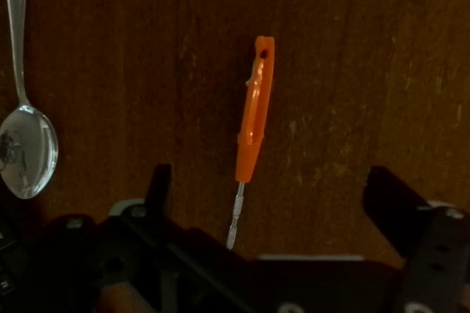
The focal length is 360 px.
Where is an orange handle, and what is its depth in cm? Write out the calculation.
Position in the image: (261, 81)
Opposite edges: (243, 181), (267, 37)
Span in the image = sqrt((267 - 243)^2 + (181 - 37)^2) = 146 px
Real span: about 10.4 cm
Distance = focal length * real span / span in the image = 360 * 10.4 / 146 = 25.6 cm
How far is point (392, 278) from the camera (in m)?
0.086
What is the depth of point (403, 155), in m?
0.270
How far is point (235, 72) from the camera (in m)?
0.255
